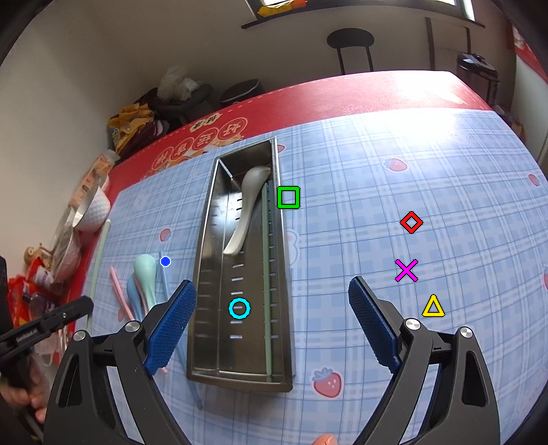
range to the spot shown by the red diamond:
7.2 inches
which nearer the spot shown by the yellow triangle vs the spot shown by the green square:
The spot shown by the yellow triangle
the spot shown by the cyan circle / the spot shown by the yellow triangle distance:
7.5 inches
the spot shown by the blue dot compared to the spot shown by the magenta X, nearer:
The spot shown by the magenta X
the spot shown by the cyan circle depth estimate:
8.1 inches
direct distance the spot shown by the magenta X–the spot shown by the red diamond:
2.1 inches
